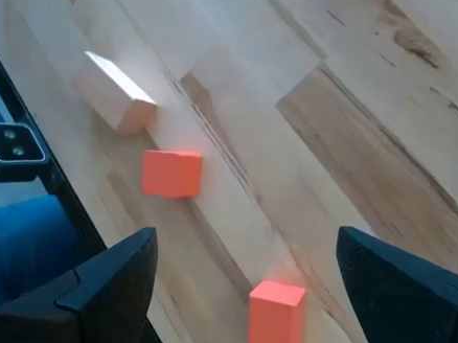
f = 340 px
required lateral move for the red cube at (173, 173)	left
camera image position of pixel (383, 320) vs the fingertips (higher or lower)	lower
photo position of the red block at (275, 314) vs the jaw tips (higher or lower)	lower
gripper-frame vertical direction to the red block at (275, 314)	down
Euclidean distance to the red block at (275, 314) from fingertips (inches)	4
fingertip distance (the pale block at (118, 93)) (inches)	7
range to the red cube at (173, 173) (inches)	9
